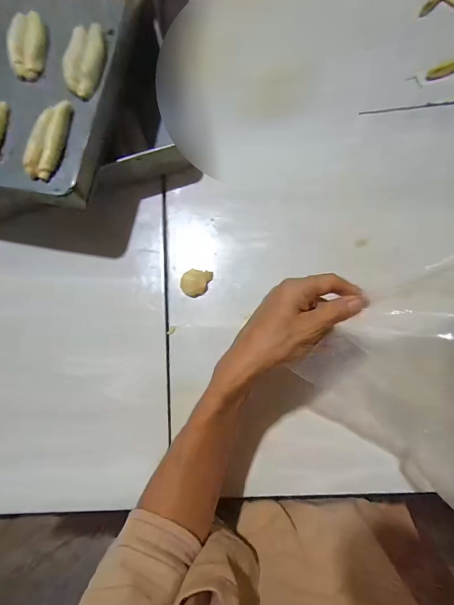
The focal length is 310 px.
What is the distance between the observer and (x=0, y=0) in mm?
480

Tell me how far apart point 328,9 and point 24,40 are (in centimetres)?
56.8

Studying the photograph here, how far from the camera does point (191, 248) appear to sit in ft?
1.429

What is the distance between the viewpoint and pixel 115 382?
2.036 ft

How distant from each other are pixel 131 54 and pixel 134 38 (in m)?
0.018

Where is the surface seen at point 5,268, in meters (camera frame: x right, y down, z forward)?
(-0.367, -0.056, 0.520)

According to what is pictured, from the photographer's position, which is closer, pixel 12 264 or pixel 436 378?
pixel 436 378

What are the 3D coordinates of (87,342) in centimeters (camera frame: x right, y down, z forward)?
(-26.4, 7.5, 59.5)

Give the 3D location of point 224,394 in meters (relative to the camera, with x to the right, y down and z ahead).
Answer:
(-0.002, 0.081, 0.274)

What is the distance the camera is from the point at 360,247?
42.9 cm

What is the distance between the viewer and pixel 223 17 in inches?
25.07

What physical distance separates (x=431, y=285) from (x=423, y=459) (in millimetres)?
197

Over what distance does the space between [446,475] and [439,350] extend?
13.0 centimetres

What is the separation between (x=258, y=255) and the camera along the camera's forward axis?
0.459 metres

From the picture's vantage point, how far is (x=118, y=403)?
24.26 inches

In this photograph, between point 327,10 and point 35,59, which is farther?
point 327,10

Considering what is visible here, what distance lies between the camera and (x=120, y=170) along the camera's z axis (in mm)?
413

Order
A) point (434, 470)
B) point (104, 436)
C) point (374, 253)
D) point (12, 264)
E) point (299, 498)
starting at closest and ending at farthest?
point (434, 470), point (299, 498), point (374, 253), point (12, 264), point (104, 436)

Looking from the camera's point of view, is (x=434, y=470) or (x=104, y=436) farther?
(x=104, y=436)

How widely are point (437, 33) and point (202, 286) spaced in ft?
1.754

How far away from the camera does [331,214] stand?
1.448 ft

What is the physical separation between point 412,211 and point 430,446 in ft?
0.917

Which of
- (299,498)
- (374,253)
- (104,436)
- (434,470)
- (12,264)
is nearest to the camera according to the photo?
(434,470)
